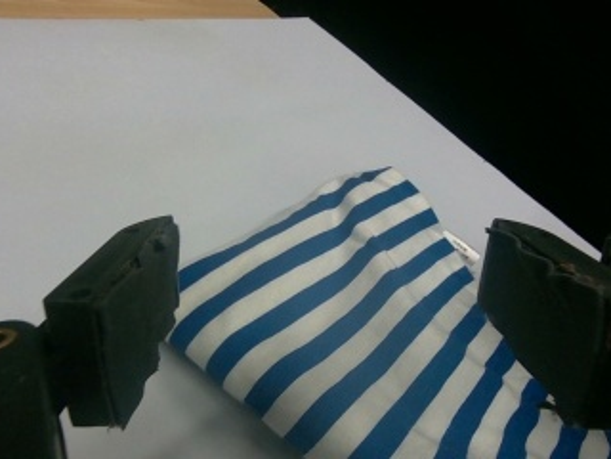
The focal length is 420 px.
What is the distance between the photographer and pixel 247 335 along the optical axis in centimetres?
15.6

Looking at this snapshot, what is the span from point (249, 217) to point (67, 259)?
9.3 centimetres

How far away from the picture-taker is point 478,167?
1.205 ft

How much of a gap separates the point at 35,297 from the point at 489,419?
18.8 centimetres

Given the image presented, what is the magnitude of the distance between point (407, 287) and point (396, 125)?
0.208 metres

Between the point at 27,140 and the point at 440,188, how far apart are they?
0.897 feet

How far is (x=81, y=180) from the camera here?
20.7 cm

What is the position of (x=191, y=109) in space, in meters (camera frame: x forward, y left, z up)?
(0.278, 0.077, 0.081)

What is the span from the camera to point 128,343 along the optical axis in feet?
0.247

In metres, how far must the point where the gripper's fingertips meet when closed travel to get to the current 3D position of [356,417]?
0.063

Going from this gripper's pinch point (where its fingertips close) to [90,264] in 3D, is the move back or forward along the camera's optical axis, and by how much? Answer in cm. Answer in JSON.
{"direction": "back", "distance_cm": 3.6}

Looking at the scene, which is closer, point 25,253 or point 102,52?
point 25,253

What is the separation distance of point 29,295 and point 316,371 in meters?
0.118

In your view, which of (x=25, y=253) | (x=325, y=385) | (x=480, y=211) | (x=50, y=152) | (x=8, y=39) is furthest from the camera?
(x=480, y=211)

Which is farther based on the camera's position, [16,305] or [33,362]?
[16,305]

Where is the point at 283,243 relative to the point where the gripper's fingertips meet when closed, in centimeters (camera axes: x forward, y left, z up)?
(7.8, 1.6, 0.1)

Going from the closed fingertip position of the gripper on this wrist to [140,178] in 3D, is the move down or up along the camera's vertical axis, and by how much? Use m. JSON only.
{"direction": "up", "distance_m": 0.035}

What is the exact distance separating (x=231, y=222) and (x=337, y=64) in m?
0.253

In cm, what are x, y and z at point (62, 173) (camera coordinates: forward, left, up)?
(20.6, 12.4, 2.9)

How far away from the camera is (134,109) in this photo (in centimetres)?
25.7

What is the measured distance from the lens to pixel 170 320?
94 mm

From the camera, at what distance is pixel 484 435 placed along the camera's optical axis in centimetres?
16.0

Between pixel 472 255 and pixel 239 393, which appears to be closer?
pixel 239 393

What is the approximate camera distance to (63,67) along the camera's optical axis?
0.259 m

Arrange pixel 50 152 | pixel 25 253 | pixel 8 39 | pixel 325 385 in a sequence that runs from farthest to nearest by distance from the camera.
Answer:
pixel 8 39 > pixel 50 152 > pixel 25 253 > pixel 325 385

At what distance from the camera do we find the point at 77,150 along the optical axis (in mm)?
219

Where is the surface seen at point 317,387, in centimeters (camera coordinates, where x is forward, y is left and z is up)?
(14.4, -0.4, -5.5)
